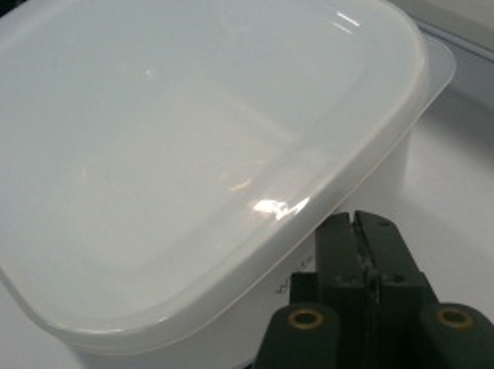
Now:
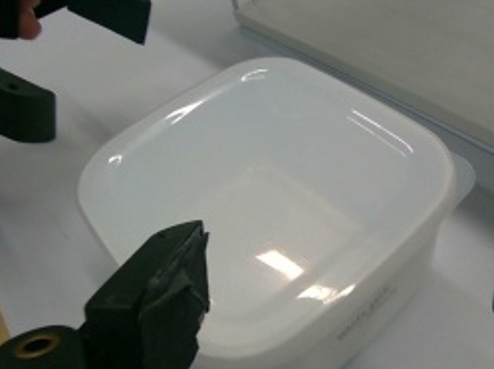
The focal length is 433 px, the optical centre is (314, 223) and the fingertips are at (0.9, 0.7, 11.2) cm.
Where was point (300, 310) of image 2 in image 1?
[214, 255]
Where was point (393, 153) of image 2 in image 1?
[342, 36]
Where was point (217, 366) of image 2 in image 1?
[88, 345]
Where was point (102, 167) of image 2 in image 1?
out of view
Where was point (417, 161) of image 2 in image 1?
[377, 46]
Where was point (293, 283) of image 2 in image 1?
[209, 215]
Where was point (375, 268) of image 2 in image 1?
[317, 194]
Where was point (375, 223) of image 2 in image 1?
[319, 132]
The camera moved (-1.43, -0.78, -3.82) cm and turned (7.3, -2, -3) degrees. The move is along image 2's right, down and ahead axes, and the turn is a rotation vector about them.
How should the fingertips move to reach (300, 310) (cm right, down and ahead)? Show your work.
Same point in image 1: (214, 255)
Lens distortion: small
Without the rotation = (214, 255) rotated by (-7.3, 2, 3) degrees = (225, 306)
Shift in x = 225 - 300 = -75 px
Pixels from centre = 225 - 314 = -89 px
Depth = (focal length · move right - pixels from centre · move ahead) / shift = (433 · (-1.43) - (-89) · (-3.82)) / (-75) = (-619.19 - 339.98) / (-75) = -959.17 / (-75) = 12.8 cm
Right of the camera = (x - centre x) · depth / focal length = (300 - 314) · 12.8 / 433 = -0.4 cm
Down from the camera = (y - centre y) · depth / focal length = (310 - 223) · 12.8 / 433 = 2.6 cm
From the fingertips = (right, down, depth) - fingertips = (-0.4, 2.6, 12.8) - (0.9, 0.7, 11.2) = (-1.3, 1.9, 1.6) cm
Between the fingers? no
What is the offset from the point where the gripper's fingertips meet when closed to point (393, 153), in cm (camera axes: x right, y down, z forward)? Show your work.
Same point in image 1: (342, 36)
Lens distortion: small
Without the rotation = (342, 36) rotated by (-7.3, 2, 3) degrees = (364, 100)
Shift in y = 100 - 153 = -53 px
Pixels from centre = 100 - 223 = -123 px
Depth = (focal length · move down - pixels from centre · move ahead) / shift = (433 · (-0.78) - (-123) · (-3.82)) / (-53) = (-337.74 - 469.86) / (-53) = -807.6 / (-53) = 15.2 cm
Right of the camera = (x - centre x) · depth / focal length = (393 - 314) · 15.2 / 433 = 2.8 cm
Down from the camera = (y - centre y) · depth / focal length = (153 - 223) · 15.2 / 433 = -2.5 cm
From the fingertips = (right, down, depth) - fingertips = (2.8, -2.5, 15.2) - (0.9, 0.7, 11.2) = (1.9, -3.2, 4.0) cm
Between the fingers? no
